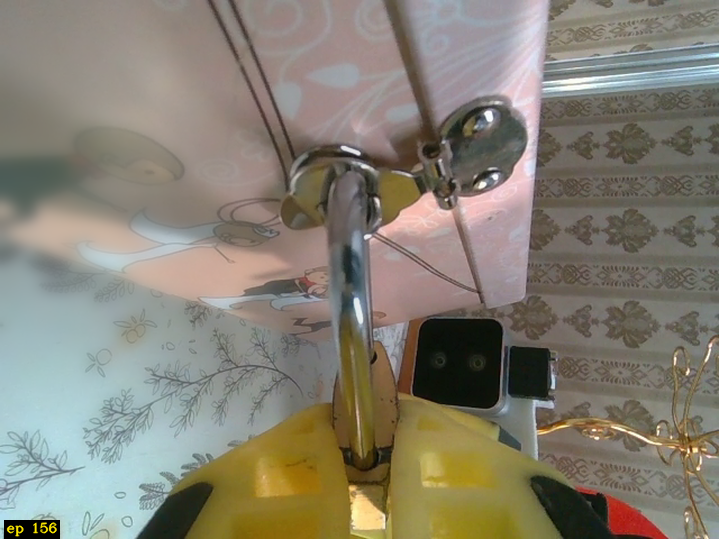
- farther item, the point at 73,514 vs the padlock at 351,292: point at 73,514
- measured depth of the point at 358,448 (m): 0.076
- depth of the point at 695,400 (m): 0.557
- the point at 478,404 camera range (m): 0.191
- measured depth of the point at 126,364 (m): 0.158
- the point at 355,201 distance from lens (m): 0.068
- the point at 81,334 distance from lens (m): 0.141
